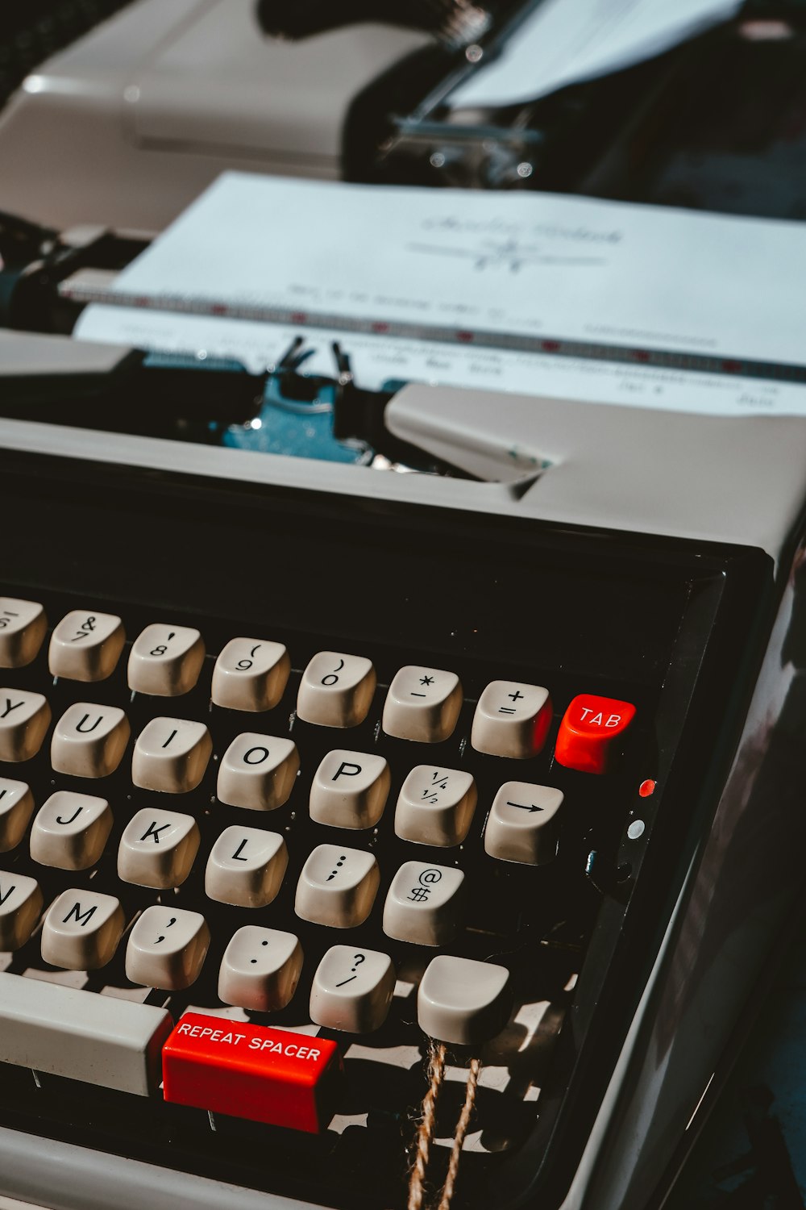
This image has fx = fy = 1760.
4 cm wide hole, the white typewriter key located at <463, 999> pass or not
yes
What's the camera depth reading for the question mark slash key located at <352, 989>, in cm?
30.3
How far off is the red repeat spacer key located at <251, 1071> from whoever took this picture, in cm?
29.4
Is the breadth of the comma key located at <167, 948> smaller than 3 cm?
yes
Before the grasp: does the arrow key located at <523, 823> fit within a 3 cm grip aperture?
yes
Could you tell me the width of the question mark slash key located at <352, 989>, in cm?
1.4
